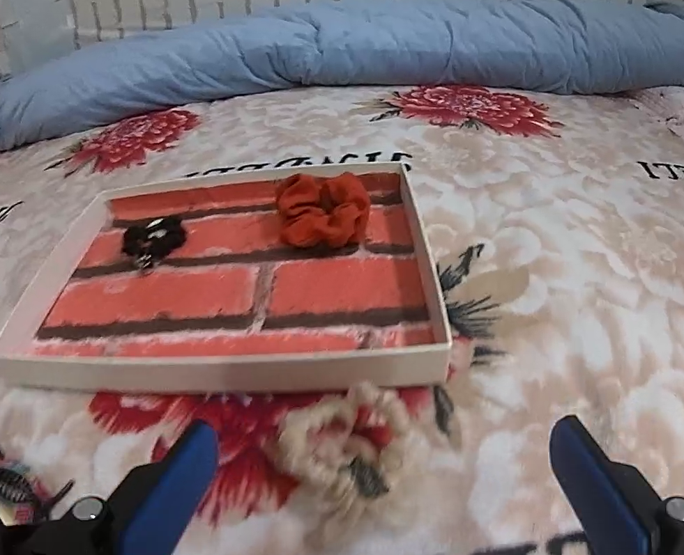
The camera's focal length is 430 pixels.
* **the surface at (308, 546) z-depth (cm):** 18
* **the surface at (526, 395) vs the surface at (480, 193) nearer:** surface at (526, 395)
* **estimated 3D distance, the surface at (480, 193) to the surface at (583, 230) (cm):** 11
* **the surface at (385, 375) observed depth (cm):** 24
